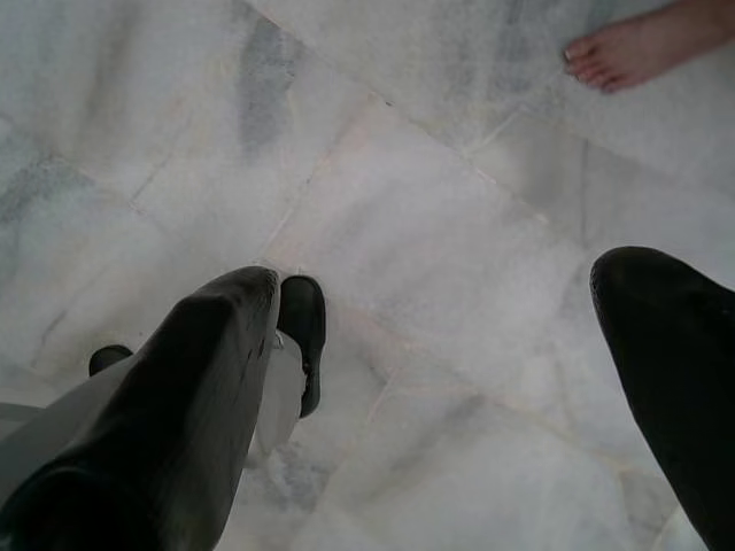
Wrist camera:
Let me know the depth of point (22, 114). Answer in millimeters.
roughly 621 millimeters
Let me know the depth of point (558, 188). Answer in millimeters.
roughly 643 millimeters
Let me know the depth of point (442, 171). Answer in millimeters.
roughly 637 millimeters
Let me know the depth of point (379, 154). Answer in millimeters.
roughly 634 millimeters
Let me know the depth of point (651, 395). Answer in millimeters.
roughly 81 millimeters
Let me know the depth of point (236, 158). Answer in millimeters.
roughly 629 millimeters
